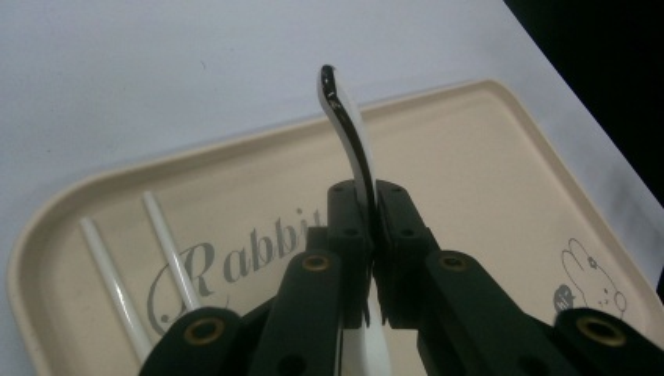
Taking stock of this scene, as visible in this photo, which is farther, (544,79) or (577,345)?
(544,79)

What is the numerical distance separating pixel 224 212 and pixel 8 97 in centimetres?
9.2

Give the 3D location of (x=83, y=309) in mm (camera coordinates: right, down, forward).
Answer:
(-82, 40, 112)

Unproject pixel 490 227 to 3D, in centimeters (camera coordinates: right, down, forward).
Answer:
(11.3, 2.9, 24.2)

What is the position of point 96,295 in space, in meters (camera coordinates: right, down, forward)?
(-0.081, 0.037, 0.115)

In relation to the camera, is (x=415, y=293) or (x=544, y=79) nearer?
(x=415, y=293)

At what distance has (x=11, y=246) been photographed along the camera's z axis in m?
0.11

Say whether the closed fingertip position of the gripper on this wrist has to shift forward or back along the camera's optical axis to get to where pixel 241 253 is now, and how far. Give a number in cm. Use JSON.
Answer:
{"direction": "forward", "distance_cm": 3.3}

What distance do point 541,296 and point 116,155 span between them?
0.27m

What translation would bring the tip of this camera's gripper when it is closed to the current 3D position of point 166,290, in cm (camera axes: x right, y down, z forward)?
(-7.1, 3.1, 1.3)

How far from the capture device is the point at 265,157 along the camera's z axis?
0.564ft

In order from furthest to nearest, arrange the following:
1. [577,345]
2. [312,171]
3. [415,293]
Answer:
[312,171] > [415,293] > [577,345]

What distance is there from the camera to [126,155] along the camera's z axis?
14.2 centimetres

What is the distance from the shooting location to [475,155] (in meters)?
0.27

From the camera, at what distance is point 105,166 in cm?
13.7

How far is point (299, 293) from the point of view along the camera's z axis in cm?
6.2

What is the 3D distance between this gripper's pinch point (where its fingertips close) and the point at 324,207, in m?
0.07

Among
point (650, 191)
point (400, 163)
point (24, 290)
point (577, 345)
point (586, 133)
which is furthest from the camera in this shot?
point (650, 191)

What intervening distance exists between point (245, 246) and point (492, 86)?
0.29 metres

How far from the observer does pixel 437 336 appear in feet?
0.22

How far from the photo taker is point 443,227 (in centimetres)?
21.7

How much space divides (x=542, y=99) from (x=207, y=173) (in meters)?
0.40

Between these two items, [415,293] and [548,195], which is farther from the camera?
[548,195]

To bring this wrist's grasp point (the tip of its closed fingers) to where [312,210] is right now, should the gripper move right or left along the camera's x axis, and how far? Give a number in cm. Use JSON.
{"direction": "left", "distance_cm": 2.0}

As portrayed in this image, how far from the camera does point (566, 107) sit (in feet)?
1.41

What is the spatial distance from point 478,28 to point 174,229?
1.328 ft

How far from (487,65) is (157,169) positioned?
0.35 metres
